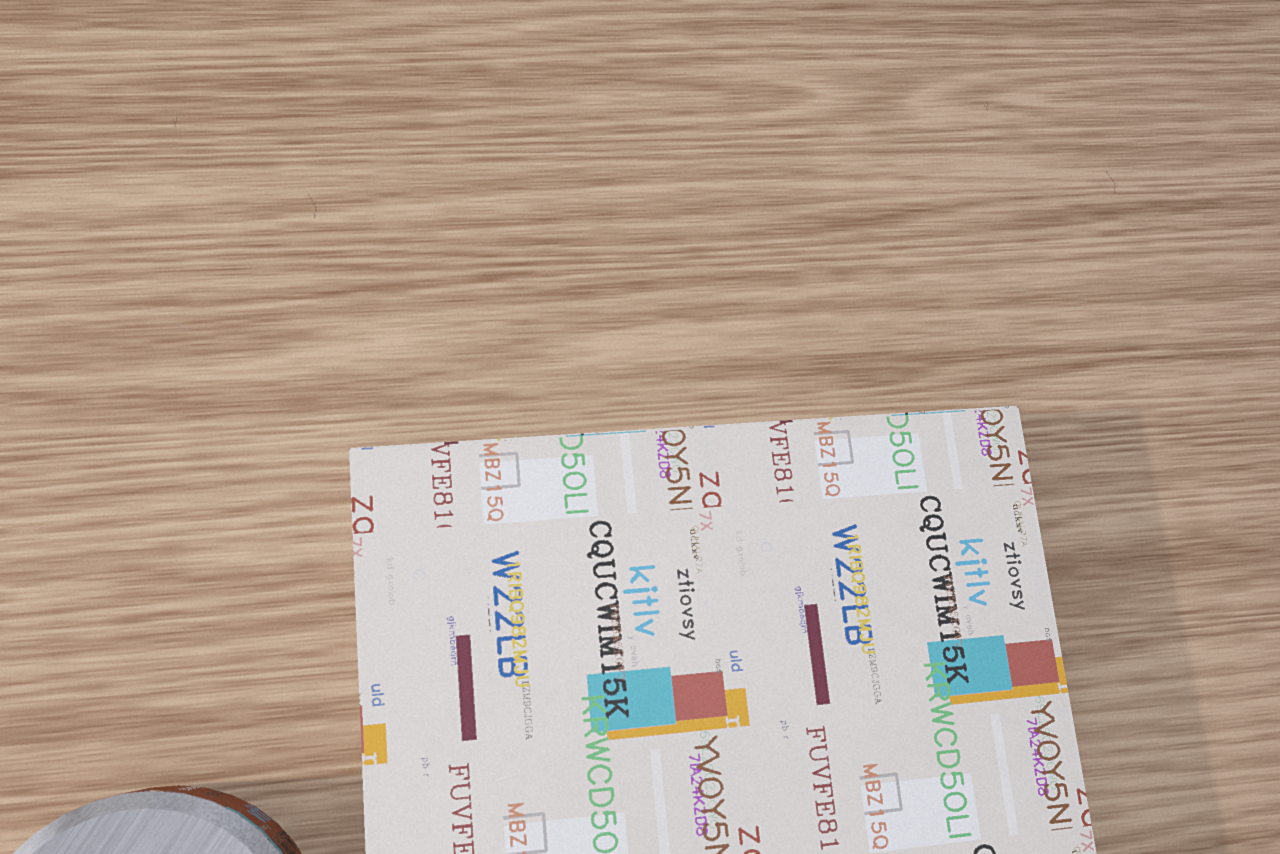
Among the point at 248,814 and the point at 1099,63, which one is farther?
the point at 1099,63

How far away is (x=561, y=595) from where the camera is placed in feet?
1.10

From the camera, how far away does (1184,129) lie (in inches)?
16.91

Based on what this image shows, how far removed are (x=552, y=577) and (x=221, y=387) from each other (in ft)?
0.39

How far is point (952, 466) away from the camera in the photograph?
0.36 meters

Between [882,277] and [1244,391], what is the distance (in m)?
0.13

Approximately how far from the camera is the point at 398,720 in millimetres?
321

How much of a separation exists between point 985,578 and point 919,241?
0.397ft

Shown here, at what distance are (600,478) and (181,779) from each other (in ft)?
0.48

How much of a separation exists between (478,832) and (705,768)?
0.211 ft

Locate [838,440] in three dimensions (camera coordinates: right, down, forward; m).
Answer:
(0.060, 0.004, 0.356)

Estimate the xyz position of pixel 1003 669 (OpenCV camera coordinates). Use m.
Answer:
(0.107, 0.071, 0.346)

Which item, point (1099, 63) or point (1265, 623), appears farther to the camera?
point (1099, 63)

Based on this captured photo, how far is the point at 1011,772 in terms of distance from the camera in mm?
339

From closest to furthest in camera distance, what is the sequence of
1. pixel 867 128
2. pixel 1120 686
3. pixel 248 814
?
pixel 248 814
pixel 1120 686
pixel 867 128

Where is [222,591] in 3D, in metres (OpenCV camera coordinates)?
(-0.123, 0.048, 0.347)

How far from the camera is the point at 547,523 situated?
33.9 cm

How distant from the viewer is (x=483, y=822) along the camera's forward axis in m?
0.32

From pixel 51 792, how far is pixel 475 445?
151 millimetres

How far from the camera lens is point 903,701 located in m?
0.34

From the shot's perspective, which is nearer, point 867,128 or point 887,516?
point 887,516

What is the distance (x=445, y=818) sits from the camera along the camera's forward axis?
316 millimetres

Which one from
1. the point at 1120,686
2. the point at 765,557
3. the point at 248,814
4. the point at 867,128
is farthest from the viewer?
the point at 867,128
